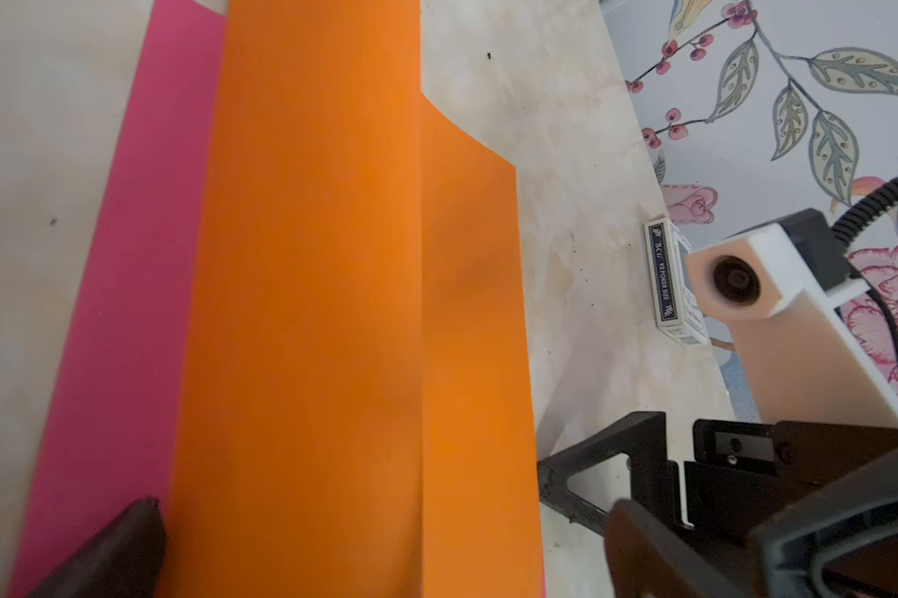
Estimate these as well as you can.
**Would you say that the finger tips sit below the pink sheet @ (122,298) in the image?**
Yes.

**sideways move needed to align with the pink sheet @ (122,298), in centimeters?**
6.0 cm to the left.

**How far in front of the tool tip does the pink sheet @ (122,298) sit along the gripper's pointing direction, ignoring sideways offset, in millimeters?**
Approximately 28 mm.

